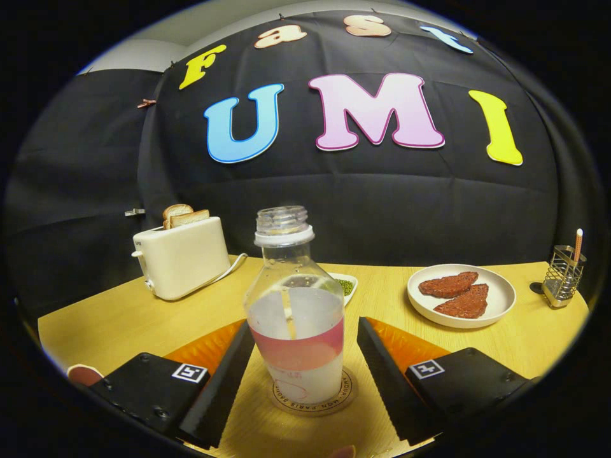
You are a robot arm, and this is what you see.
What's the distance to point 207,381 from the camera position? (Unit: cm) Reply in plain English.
Point 207,381 appears at a camera distance of 6.0 cm.

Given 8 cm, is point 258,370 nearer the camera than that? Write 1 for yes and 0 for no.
0

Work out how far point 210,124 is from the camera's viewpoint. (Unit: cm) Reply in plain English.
The z-distance from the camera to point 210,124 is 62.5 cm.

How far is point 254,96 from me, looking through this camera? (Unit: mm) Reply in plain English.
In this image, the depth of point 254,96 is roughly 546 mm.

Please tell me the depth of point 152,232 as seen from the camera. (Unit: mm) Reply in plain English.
In this image, the depth of point 152,232 is roughly 353 mm.

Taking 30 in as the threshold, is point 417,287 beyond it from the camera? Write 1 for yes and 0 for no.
0

